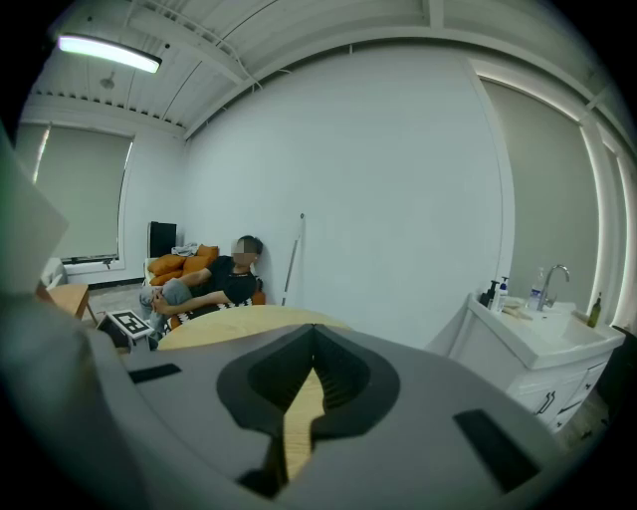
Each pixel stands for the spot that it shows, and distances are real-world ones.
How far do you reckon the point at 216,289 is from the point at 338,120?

1360 millimeters

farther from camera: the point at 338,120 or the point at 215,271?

the point at 215,271

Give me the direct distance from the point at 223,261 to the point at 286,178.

748 millimeters

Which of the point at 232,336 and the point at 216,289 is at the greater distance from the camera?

the point at 216,289

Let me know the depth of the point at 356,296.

797 millimeters

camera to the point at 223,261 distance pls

1006 millimeters

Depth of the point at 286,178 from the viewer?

962 millimeters

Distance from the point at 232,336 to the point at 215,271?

781 millimeters

